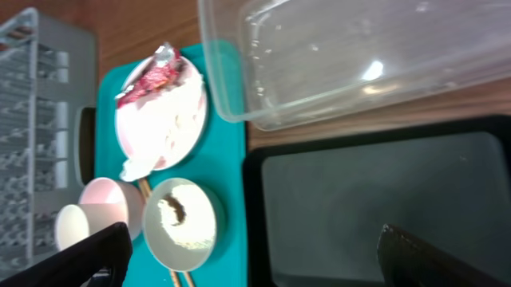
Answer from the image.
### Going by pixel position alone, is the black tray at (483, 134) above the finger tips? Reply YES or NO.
YES.

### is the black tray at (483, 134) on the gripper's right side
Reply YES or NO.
YES.

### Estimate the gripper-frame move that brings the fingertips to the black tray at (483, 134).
22.4 cm right, 2.6 cm down and 16.2 cm forward.

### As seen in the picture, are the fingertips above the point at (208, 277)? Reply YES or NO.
YES.

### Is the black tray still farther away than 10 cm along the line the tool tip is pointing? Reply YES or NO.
YES.

